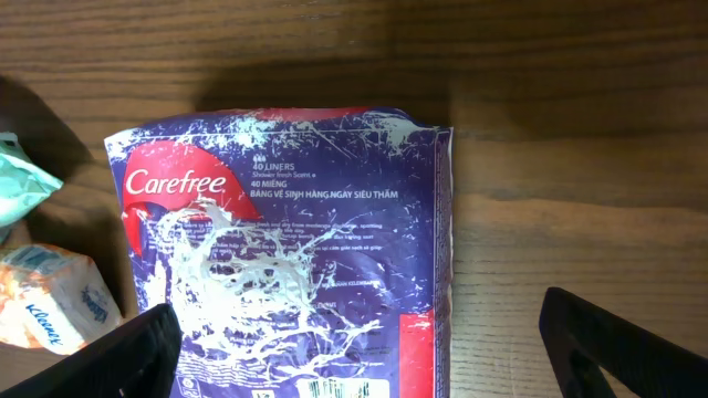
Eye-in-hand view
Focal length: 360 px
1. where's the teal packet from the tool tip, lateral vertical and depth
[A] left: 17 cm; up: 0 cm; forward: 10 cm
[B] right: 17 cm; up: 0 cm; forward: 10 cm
[A]
